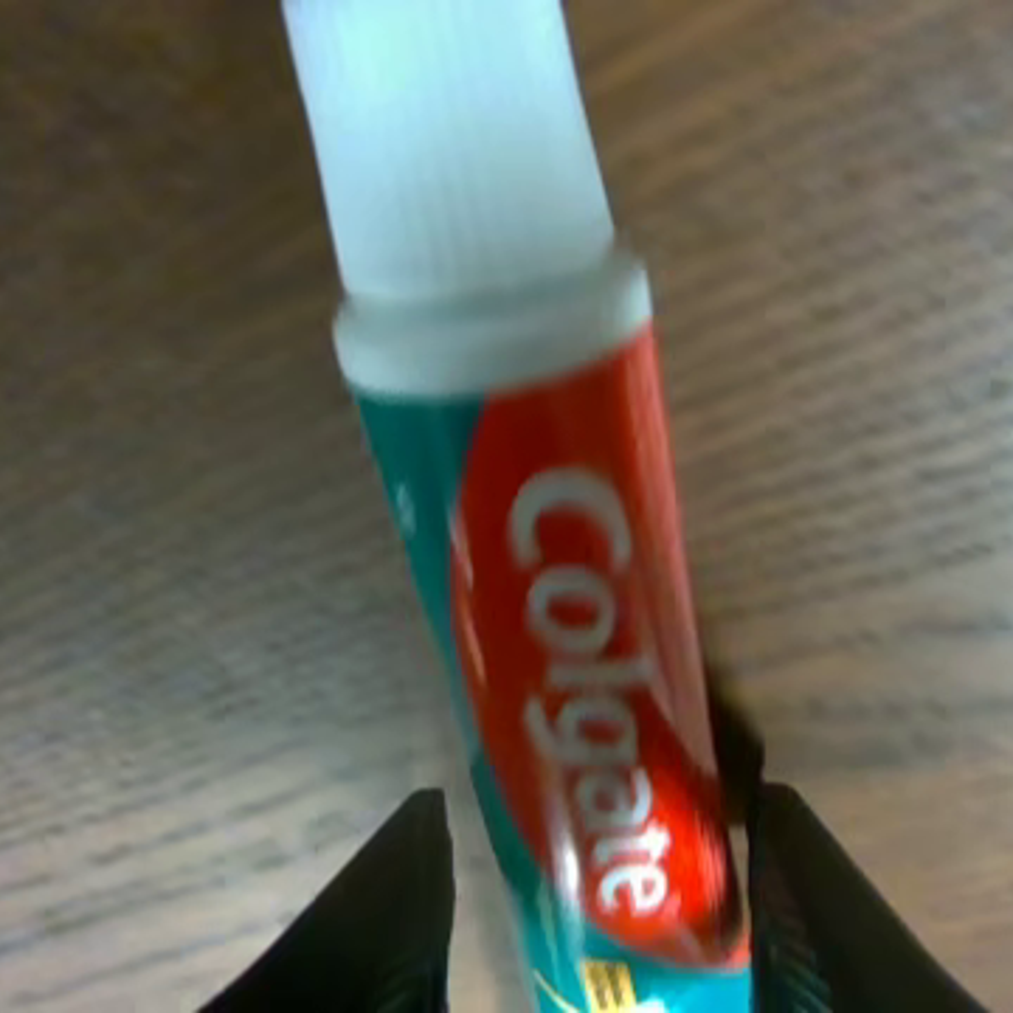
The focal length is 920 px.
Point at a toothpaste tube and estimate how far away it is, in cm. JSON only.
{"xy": [493, 333], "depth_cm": 6.3}
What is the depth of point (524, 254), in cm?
6.4
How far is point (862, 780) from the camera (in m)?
0.098
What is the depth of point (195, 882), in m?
0.120
